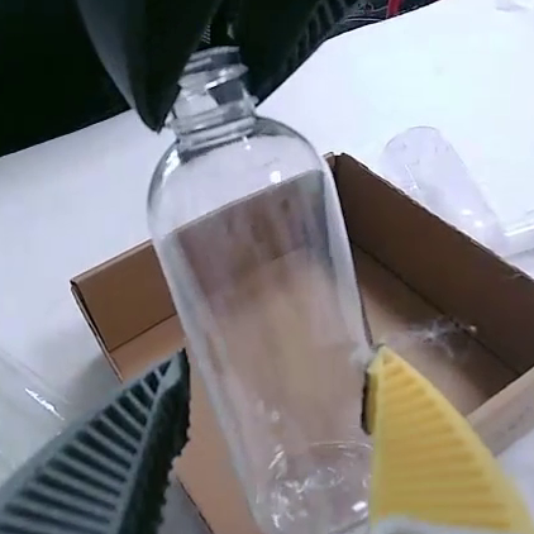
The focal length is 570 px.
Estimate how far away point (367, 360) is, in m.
0.142
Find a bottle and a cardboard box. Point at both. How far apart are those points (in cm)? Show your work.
Bottle: at (247, 225), depth ≈ 12.3 cm
Cardboard box: at (422, 270), depth ≈ 29.1 cm
Gap across the image ≈ 9.6 cm
Depth gap = 29.1 - 12.3 = 16.8 cm
Total distance = √(gap across the image² + depth gap²) = √(9.6² + 16.8²) = 19.3 cm
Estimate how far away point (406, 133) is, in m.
0.411
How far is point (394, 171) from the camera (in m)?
0.383
